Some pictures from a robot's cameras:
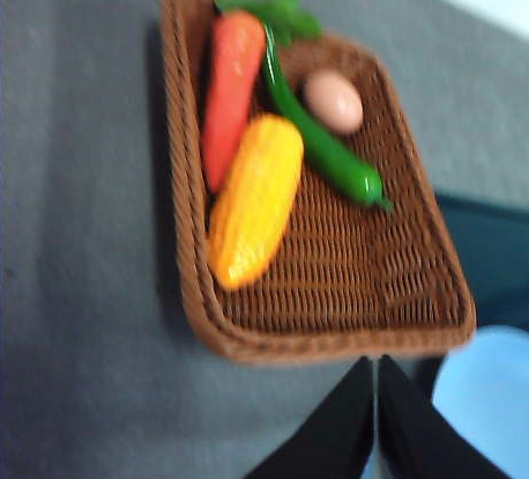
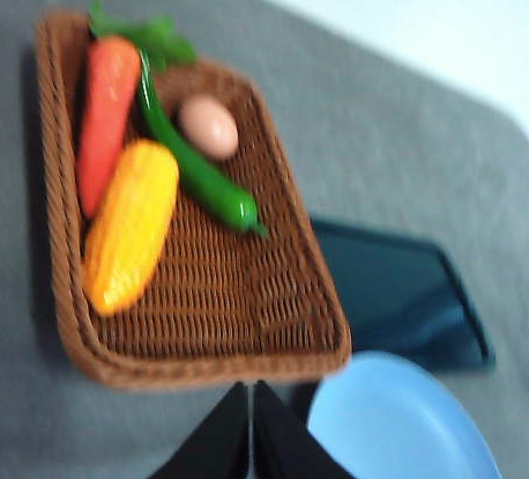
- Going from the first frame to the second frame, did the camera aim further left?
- No
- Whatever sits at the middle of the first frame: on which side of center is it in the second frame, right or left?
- Left
